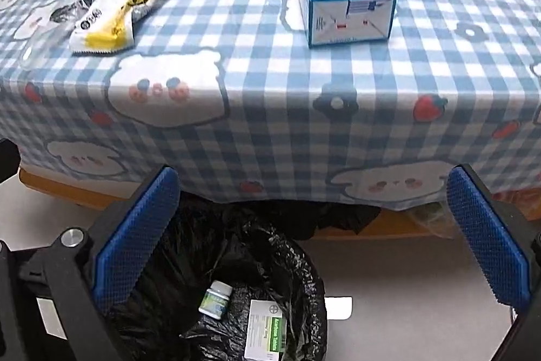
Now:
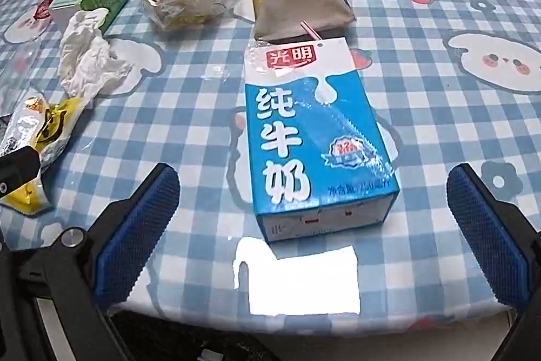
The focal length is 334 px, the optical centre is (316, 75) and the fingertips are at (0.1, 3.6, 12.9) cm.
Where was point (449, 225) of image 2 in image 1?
[435, 47]
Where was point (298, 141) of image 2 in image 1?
out of view
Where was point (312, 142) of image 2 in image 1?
out of view
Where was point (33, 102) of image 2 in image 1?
out of view
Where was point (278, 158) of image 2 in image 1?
out of view
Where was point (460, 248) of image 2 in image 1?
[445, 59]
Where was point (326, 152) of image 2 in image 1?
out of view
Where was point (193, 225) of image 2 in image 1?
[255, 42]
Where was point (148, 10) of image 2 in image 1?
out of view
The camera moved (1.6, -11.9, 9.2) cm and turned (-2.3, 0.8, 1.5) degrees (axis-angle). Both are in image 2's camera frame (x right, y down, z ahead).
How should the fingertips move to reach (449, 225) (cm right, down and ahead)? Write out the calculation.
In image 1: (435, 47)
Lens distortion: too large to triangulate
Estimated depth ≈ 16.3 cm
Right of the camera ≈ 7.5 cm
Down from the camera ≈ 8.4 cm
From the fingertips = (right, down, depth) − fingertips = (7.5, 8.4, 16.3) − (0.1, 3.6, 12.9) = (7.4, 4.8, 3.4) cm
Between the fingers? no
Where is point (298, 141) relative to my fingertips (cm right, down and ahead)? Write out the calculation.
In image 1: out of view, so can't triangulate
Estimated depth ≈ 15.6 cm
Right of the camera = (x − centre x) × depth / focal length = (298 − 316) × 15.6 / 334 = -0.8 cm
Down from the camera = (y − centre y) × depth / focal length = (141 − 75) × 15.6 / 334 = 3.1 cm
From the fingertips = (right, down, depth) − fingertips = (-0.8, 3.1, 15.6) − (0.1, 3.6, 12.9) = (-0.9, -0.5, 2.7) cm
Between the fingers? no
